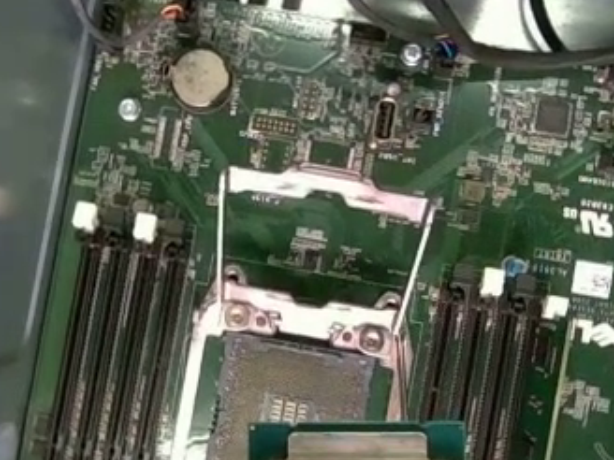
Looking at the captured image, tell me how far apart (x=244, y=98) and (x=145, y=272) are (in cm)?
7.0

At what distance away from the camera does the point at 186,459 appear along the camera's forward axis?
256 millimetres

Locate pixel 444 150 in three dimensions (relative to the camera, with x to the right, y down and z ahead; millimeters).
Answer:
(48, -28, 259)

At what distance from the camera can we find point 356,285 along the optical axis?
0.26 metres

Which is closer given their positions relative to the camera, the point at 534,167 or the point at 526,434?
the point at 526,434

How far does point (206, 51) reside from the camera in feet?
0.84

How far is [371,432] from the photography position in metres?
0.16

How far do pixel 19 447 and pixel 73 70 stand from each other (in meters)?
0.13

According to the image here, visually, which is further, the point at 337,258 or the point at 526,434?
the point at 337,258

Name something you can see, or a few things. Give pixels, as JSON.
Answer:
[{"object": "cpu cover", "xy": [330, 189]}]

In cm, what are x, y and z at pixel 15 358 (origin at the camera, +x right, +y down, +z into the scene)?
(-9.8, 4.3, 24.7)

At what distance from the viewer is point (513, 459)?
245 mm

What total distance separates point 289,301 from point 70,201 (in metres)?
0.09

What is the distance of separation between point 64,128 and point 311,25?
0.09 meters

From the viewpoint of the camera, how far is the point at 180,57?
258 mm

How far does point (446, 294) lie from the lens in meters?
0.25

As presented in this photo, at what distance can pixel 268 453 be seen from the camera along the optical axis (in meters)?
0.16
